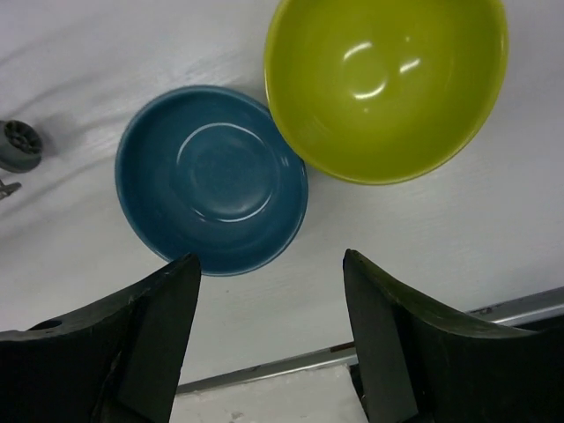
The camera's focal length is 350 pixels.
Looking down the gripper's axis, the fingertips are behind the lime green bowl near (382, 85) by 10.6 cm.
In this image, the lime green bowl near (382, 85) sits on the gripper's right.
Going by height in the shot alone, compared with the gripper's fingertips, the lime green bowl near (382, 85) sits higher.
